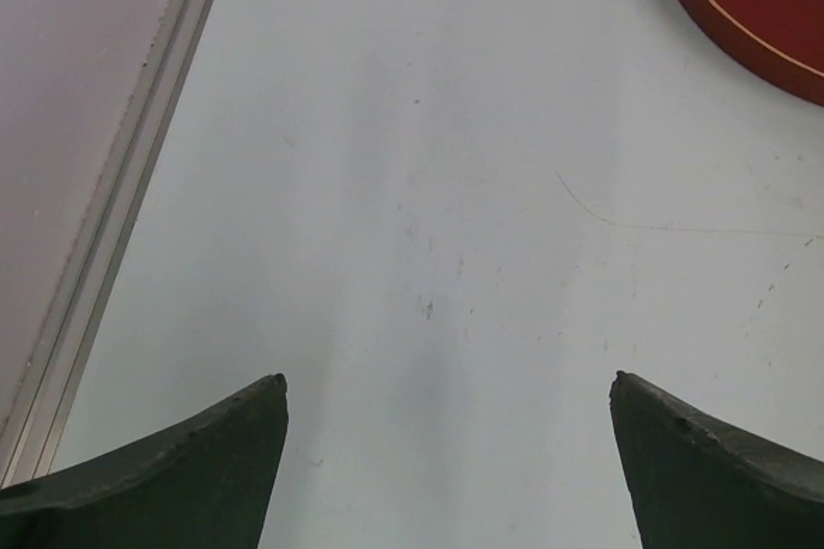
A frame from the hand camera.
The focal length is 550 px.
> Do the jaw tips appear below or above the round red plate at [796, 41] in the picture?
below
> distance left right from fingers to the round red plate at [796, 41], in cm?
20.4 to the right
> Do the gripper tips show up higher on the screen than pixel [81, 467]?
yes
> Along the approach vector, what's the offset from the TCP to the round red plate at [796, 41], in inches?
9.9
